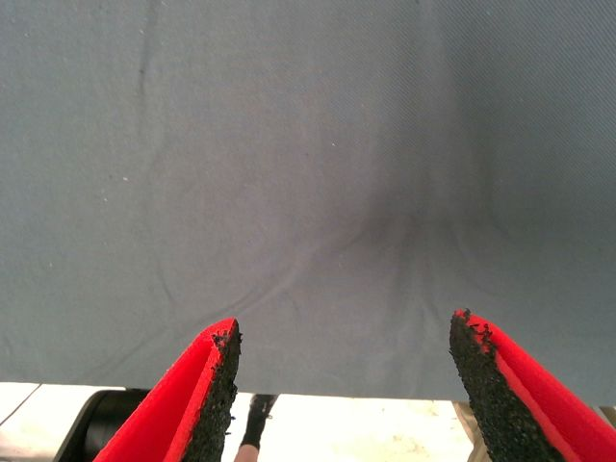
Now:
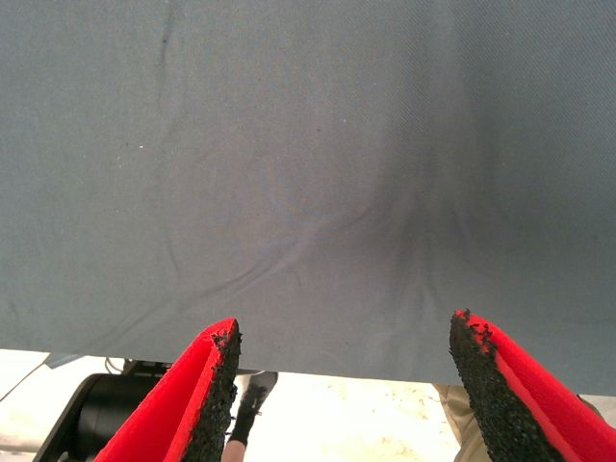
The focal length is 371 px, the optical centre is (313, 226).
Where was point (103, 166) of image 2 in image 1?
[88, 200]
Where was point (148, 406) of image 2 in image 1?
on the gripper
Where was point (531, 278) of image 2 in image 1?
[535, 293]
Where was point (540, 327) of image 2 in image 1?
[546, 342]
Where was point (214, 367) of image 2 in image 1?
on the gripper
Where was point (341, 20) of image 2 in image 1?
[324, 42]
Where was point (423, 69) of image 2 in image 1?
[413, 88]
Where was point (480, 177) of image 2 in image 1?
[478, 195]
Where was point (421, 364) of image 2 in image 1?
[425, 382]
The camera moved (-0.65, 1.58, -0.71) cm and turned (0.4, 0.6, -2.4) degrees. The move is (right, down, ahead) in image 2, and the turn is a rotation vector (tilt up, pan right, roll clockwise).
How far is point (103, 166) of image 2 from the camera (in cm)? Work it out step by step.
Same point in image 1: (88, 200)
Lens distortion: small
Without the rotation = (88, 200) rotated by (-0.4, -0.6, 2.4) degrees = (84, 193)
Shift in y = 193 - 166 = 27 px
Pixels from centre = 193 - 226 = -33 px
Depth = (focal length * move down - pixels from centre * move ahead) / shift = (371 * 1.58 - (-33) * (-0.71)) / 27 = (586.18 - 23.43) / 27 = 562.75 / 27 = 20.8 cm
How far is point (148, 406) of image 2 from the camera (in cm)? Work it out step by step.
Same point in image 1: it moves with the camera, so can't triangulate
Estimated depth ≈ 6.4 cm
